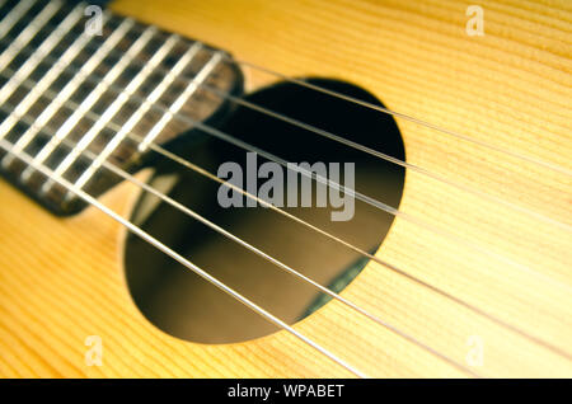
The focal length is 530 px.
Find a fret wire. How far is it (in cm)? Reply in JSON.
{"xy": [108, 109], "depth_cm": 14.9}
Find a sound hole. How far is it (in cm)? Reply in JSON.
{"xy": [262, 224], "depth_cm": 15.5}
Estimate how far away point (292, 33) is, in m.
0.152
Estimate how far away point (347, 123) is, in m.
0.142
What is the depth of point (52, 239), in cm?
14.1
